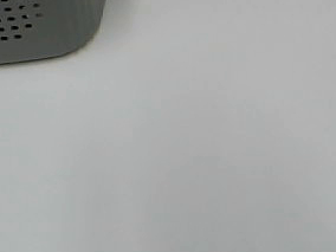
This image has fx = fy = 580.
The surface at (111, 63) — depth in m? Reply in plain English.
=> It's roughly 0.462 m from the lens.
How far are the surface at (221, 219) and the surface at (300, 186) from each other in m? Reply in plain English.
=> approx 0.057 m
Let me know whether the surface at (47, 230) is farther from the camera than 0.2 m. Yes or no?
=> Yes
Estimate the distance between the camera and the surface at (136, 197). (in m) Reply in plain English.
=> The surface at (136, 197) sits about 0.399 m away.
